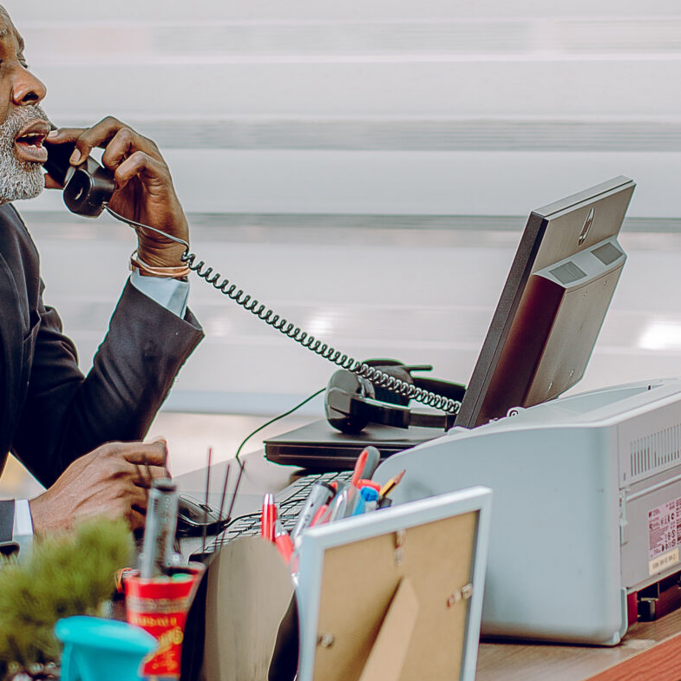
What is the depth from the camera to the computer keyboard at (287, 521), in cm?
417.3
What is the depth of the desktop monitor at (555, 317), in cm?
396.6
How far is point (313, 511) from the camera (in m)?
3.878
